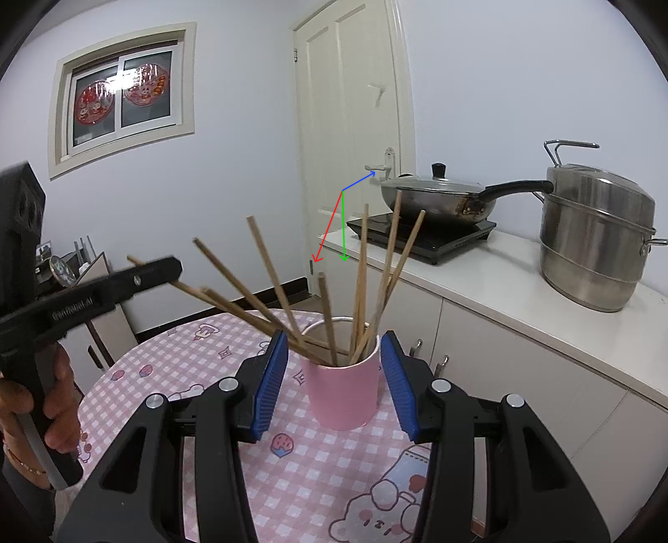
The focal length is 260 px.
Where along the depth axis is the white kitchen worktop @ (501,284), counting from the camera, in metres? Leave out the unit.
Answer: 0.400
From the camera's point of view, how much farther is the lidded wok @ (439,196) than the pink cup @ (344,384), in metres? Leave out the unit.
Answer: 0.279
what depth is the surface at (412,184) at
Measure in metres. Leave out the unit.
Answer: 0.564
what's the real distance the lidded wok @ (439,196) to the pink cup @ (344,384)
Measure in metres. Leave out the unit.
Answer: 0.440
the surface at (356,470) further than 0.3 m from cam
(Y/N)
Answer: N
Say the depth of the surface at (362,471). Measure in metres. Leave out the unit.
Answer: 0.204
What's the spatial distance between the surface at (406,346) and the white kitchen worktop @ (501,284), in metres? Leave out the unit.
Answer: 0.241
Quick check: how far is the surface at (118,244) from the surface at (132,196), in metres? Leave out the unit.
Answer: 0.305
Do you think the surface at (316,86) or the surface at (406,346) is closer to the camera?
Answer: surface at (406,346)
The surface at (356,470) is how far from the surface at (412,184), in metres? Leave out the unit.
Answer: 0.568
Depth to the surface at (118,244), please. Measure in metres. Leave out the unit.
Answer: 1.168
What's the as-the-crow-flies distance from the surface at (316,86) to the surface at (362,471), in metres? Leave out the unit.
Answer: 1.672
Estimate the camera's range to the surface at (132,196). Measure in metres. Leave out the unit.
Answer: 1.148
